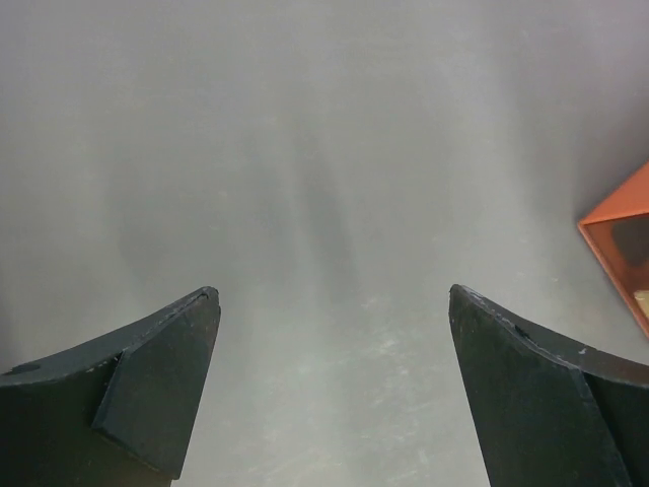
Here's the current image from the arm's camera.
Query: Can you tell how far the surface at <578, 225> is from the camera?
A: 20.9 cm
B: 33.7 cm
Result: B
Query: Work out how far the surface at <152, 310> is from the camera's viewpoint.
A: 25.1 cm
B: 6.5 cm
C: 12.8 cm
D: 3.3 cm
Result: A
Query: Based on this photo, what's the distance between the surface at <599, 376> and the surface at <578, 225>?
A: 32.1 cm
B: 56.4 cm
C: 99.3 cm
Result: A
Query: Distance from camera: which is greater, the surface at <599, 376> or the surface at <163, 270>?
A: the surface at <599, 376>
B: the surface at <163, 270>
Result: B
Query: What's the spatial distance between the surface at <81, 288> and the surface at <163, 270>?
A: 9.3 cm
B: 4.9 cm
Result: B
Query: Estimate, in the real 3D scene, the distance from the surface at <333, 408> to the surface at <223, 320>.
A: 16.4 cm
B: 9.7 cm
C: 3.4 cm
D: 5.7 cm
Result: B
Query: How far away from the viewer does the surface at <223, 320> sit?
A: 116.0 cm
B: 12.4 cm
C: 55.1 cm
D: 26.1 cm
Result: D
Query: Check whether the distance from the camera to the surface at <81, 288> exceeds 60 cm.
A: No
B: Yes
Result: A
